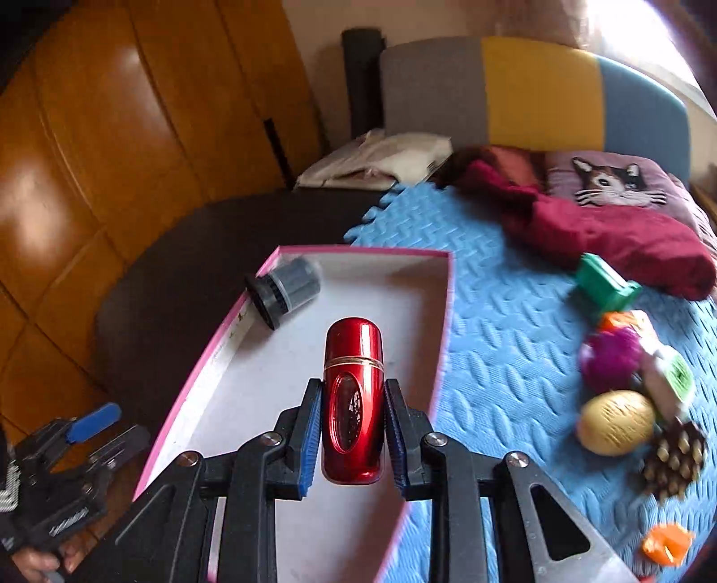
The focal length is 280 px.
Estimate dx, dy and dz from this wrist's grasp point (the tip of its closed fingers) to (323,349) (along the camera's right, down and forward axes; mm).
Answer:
(-25, -7, 99)

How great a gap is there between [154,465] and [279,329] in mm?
173

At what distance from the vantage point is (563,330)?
18.4 centimetres

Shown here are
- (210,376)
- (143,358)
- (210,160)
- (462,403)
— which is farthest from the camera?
(210,160)

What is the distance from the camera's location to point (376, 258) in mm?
260

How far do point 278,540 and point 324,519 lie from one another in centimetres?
3.7

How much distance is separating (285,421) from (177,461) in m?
0.040

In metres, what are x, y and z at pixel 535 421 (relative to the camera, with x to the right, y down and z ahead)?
(0.126, 0.074, 0.149)

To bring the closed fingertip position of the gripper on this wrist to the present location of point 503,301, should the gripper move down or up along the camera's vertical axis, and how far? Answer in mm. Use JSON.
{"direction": "up", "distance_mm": 48}

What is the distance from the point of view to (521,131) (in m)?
0.571

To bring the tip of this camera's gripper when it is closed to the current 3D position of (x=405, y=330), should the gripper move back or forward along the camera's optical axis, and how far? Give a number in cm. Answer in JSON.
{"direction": "forward", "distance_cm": 9.2}

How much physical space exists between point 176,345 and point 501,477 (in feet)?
1.211

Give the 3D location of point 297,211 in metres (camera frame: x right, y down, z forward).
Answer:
(-0.097, -0.182, 0.463)

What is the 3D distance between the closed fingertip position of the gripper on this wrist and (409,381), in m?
0.075

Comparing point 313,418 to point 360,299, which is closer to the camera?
point 313,418

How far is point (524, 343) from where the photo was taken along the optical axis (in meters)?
0.189

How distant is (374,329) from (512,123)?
2.836 ft

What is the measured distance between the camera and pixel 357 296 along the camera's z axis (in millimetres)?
259

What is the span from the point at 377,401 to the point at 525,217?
0.280m

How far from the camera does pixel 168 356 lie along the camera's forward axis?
300 mm

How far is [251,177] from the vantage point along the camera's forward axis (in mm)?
996

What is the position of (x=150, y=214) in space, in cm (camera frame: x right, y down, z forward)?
(-66.7, -32.9, 69.1)

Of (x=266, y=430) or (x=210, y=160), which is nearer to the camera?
(x=266, y=430)

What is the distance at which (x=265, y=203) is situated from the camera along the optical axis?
545 millimetres

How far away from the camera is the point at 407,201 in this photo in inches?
14.39

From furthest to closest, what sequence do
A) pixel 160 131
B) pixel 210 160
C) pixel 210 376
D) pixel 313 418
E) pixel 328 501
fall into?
pixel 210 160, pixel 160 131, pixel 210 376, pixel 328 501, pixel 313 418

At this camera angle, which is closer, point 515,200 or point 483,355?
point 483,355
